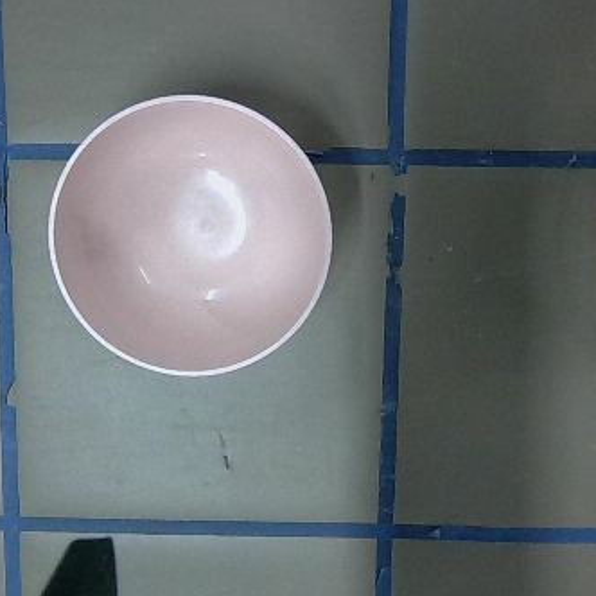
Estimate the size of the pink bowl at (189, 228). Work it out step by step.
True size ≈ 14.8 cm
Edges: (49, 235), (331, 235)
Size in pixels = 331 - 49 = 282 px
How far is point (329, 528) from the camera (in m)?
0.533
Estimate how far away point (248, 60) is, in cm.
49.2
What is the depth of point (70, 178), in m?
0.436
